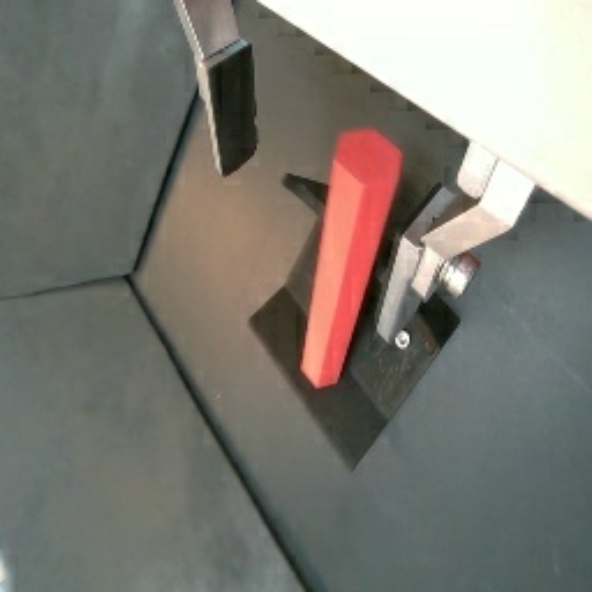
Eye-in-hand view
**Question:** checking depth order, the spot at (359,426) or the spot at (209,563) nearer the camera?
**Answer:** the spot at (359,426)

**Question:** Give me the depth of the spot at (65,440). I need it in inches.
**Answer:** 14.7 inches

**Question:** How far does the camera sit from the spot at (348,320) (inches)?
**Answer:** 8.8 inches

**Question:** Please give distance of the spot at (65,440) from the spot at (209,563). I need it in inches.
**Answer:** 7.1 inches

